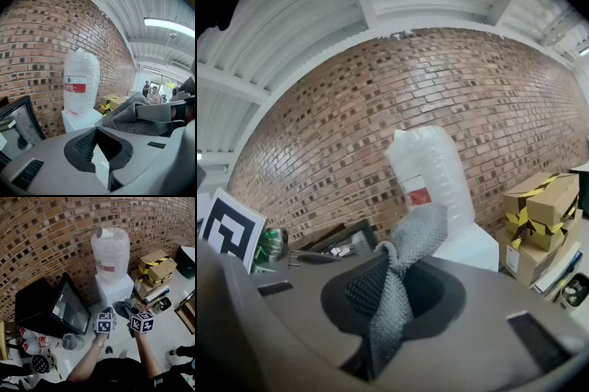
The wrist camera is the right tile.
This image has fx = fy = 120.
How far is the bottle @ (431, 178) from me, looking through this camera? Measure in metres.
0.35 metres
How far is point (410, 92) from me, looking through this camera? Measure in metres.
0.57 metres
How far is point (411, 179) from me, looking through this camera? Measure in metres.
0.37 metres
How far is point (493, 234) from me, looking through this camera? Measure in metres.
0.67 metres
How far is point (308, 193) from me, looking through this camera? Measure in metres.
0.77 metres
